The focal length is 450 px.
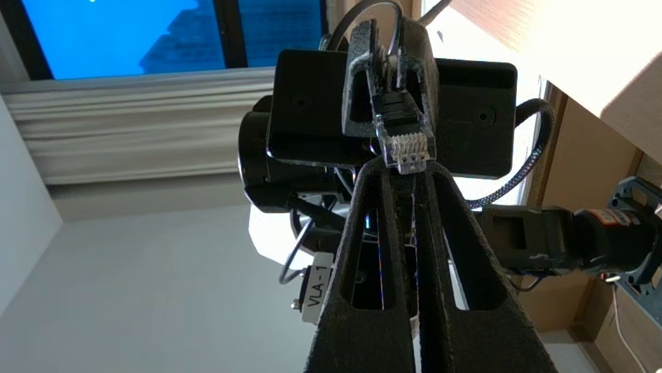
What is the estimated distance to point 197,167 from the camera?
2688 millimetres

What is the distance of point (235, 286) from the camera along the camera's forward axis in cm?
220.1

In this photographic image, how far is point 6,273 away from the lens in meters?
2.220

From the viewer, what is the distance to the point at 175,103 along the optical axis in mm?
2486

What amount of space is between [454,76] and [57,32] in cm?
274.0

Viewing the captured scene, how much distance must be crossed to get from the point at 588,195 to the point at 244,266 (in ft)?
5.222

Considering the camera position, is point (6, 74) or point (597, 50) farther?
point (6, 74)

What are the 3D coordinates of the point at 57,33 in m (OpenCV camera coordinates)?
(-1.389, -0.780, 2.421)

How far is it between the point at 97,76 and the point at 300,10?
3.776 feet

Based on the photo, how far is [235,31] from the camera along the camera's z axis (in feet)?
8.127

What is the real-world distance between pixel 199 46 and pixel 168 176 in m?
0.760

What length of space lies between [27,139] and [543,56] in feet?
8.802

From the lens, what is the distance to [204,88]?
247.7 cm

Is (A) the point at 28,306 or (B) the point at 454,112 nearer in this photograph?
(B) the point at 454,112

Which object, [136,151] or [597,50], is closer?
[597,50]

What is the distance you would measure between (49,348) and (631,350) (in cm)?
232.9

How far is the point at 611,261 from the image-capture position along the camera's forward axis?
0.519 meters

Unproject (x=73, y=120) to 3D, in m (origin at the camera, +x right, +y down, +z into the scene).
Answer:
(-1.351, -0.349, 2.499)

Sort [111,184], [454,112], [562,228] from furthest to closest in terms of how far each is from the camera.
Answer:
[111,184] → [562,228] → [454,112]

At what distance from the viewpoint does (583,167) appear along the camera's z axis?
4.423 ft

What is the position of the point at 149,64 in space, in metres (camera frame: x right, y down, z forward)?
(-0.973, -0.656, 2.535)

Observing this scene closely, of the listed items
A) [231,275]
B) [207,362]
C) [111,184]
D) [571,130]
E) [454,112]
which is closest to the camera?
[454,112]

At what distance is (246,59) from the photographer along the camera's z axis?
2555 mm
